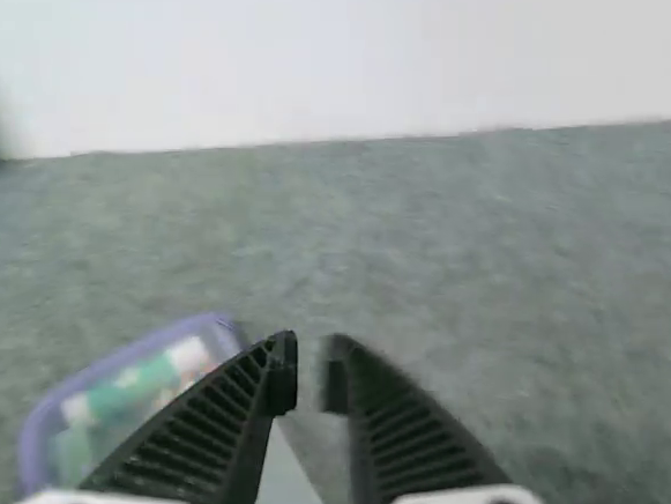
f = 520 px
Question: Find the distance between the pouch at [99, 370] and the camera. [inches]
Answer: 13.0 inches

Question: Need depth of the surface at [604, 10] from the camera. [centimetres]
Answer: 42.2 centimetres

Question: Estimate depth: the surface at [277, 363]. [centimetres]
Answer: 11.4 centimetres

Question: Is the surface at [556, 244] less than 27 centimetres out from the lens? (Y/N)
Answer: N

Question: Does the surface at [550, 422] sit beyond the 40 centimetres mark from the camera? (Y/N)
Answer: N

